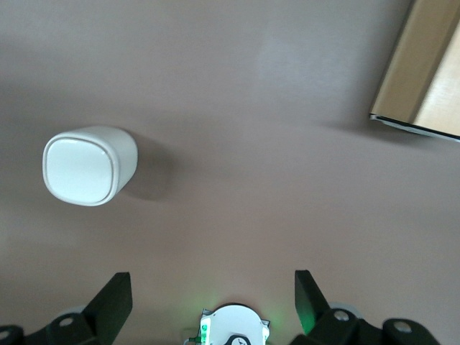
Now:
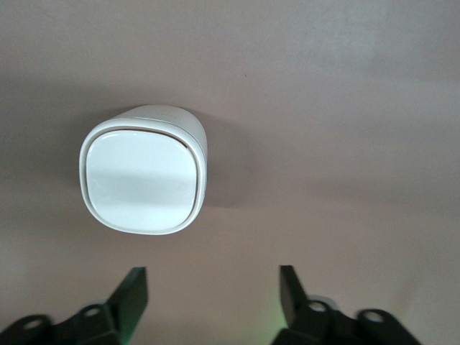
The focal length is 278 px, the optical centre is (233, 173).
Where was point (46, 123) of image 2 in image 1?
[33, 132]
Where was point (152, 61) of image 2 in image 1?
[104, 99]
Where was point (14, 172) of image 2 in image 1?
[7, 163]
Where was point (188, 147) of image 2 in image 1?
[107, 153]
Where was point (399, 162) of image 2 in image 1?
[274, 179]
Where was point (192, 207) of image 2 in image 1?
[110, 190]
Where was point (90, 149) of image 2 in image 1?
[49, 148]
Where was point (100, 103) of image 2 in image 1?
[69, 122]
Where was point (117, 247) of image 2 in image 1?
[73, 224]
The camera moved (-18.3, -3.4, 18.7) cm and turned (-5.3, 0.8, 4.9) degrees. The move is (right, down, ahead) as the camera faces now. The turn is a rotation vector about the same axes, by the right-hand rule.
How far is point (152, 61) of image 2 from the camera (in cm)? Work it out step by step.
Same point in image 1: (104, 99)
Lens distortion: small
Without the rotation = (104, 99) rotated by (5.3, -0.8, -4.9) degrees = (88, 82)
Shift in x = 88 − 152 = -64 px
Pixels from centre = 88 − 233 = -145 px
Depth = (focal length × move right − pixels from centre × move ahead) / shift = (278 × (-18.3) − (-145) × 18.7) / (-64) = (-5087.4 − (-2711.5)) / (-64) = -2375.9 / (-64) = 37.1 cm
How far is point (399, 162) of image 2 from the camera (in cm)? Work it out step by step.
Same point in image 1: (274, 179)
Lens distortion: small
Without the rotation = (274, 179) rotated by (5.3, -0.8, -4.9) degrees = (269, 150)
Shift in x = 269 − 399 = -130 px
Pixels from centre = 269 − 233 = 36 px
Depth = (focal length × move right − pixels from centre × move ahead) / shift = (278 × (-18.3) − 36 × 18.7) / (-130) = (-5087.4 − 673.2) / (-130) = -5760.6 / (-130) = 44.3 cm
